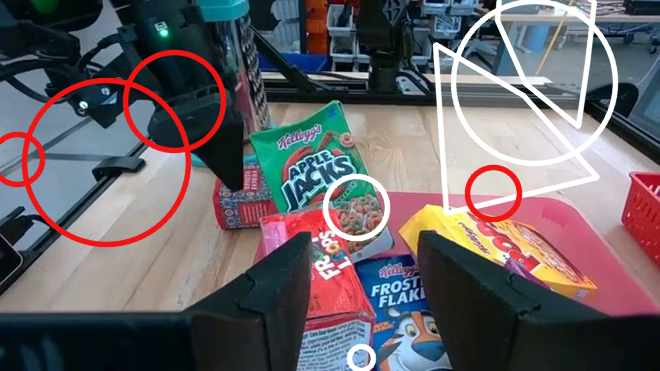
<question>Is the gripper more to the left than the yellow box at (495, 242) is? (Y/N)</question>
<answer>Y</answer>
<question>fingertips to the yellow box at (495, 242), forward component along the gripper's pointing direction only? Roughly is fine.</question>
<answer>~11 centimeters</answer>
